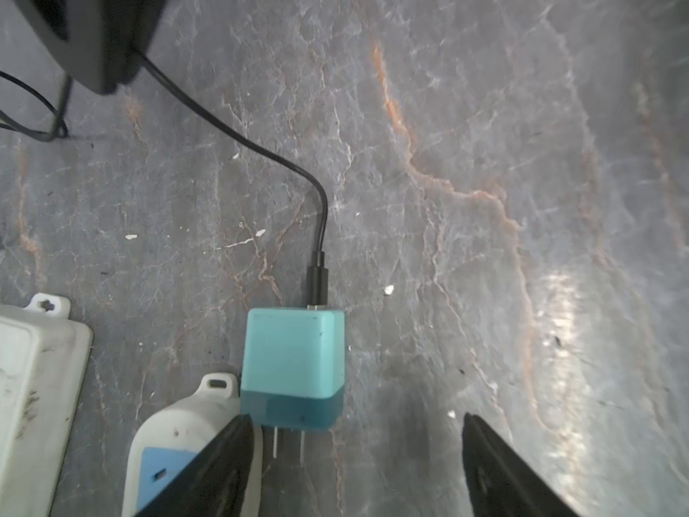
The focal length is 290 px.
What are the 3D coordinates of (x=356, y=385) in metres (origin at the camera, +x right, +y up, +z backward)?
(0.006, -0.057, -0.136)

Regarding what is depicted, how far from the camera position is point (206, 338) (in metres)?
0.162

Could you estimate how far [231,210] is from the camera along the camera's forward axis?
0.560 feet

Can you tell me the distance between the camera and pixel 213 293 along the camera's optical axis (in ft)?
0.542

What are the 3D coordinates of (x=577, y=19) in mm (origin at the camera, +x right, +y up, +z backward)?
(113, 108, -135)

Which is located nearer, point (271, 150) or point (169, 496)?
point (169, 496)

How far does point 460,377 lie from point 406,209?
0.077m

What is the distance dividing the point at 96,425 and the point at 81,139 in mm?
178

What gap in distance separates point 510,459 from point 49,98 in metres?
0.346

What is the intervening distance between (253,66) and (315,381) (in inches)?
6.95

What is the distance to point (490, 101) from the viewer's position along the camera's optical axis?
0.140 metres

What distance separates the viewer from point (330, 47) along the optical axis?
17.0cm

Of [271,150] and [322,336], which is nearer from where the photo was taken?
[322,336]

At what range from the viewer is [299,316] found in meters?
0.121

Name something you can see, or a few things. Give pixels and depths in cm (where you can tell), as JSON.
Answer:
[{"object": "black cable", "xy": [281, 160]}, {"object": "plug", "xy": [293, 366], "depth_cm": 11.9}]

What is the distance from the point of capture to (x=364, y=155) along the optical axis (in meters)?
0.154

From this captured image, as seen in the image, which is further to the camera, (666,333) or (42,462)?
(42,462)

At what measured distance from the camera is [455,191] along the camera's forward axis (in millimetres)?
138
